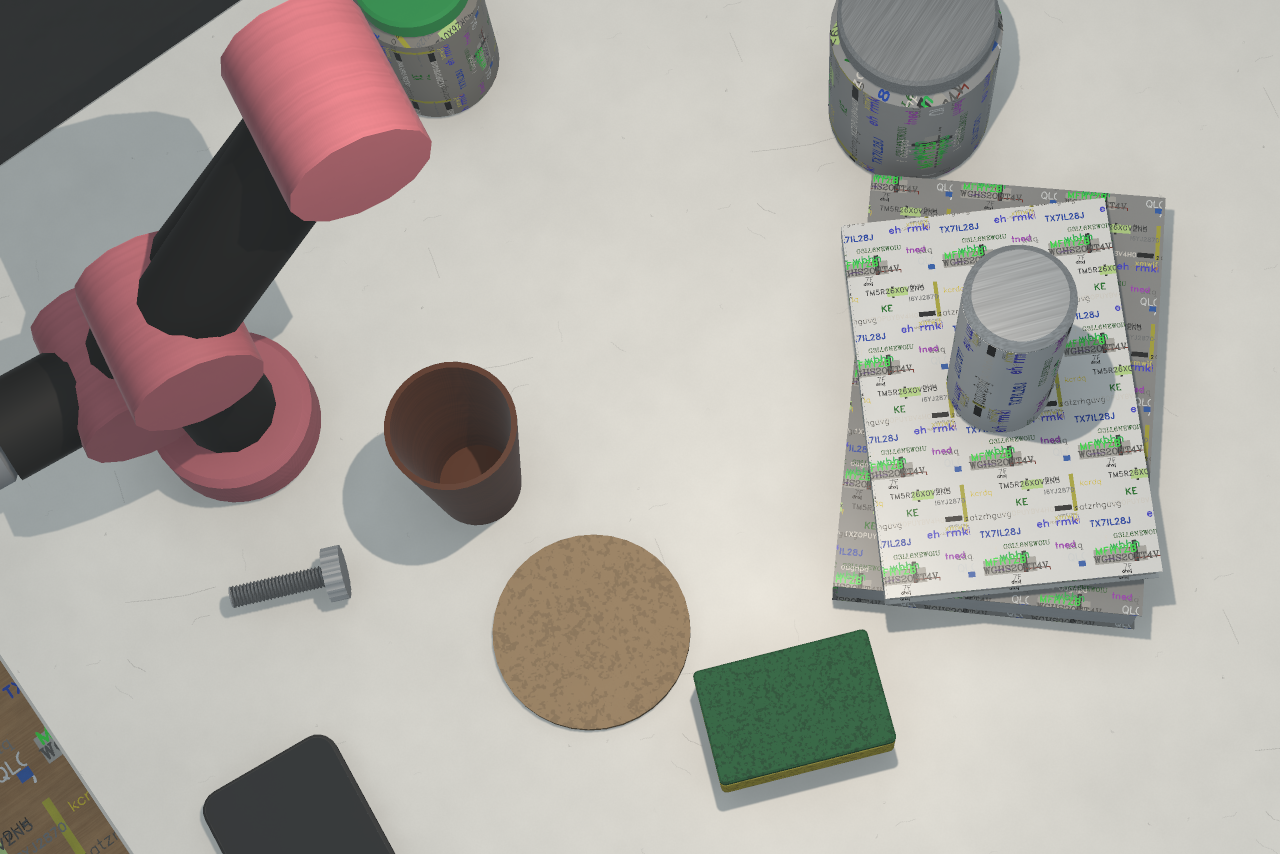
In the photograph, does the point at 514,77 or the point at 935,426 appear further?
the point at 514,77

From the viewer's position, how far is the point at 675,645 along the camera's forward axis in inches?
48.70

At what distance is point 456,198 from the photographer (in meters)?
1.324

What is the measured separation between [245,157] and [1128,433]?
47.2 cm

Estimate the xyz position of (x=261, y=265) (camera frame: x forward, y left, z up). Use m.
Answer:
(1.070, 0.170, 0.072)

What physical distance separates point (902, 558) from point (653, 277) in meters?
0.218

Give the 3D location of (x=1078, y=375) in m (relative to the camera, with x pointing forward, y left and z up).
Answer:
(1.222, -0.225, 0.026)

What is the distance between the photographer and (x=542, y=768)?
1.227 metres

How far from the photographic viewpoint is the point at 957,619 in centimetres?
123.5

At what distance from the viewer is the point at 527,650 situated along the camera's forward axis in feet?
4.073

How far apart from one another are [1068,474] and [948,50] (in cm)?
22.2

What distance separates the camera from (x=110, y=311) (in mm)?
1119

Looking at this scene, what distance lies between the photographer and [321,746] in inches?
48.41

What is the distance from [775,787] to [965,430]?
206mm

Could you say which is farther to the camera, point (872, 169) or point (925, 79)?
point (872, 169)

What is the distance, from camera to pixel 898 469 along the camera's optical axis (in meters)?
1.214

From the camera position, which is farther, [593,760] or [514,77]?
[514,77]
